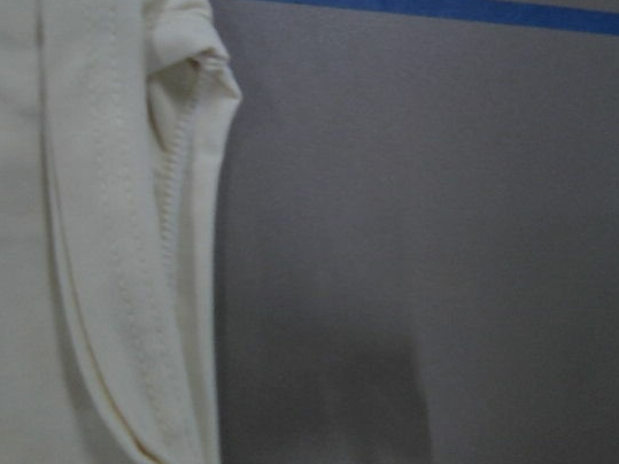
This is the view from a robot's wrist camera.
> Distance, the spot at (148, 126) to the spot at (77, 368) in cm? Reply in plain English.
Straight-line distance, the spot at (148, 126) to the spot at (77, 368): 7.4 centimeters.
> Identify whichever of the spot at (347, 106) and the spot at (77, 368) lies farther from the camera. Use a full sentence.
Between the spot at (77, 368) and the spot at (347, 106), the one that lies farther from the camera is the spot at (347, 106).
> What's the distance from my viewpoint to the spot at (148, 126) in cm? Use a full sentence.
From where the picture was taken, the spot at (148, 126) is about 16.5 centimeters away.
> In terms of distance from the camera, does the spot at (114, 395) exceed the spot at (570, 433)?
No.
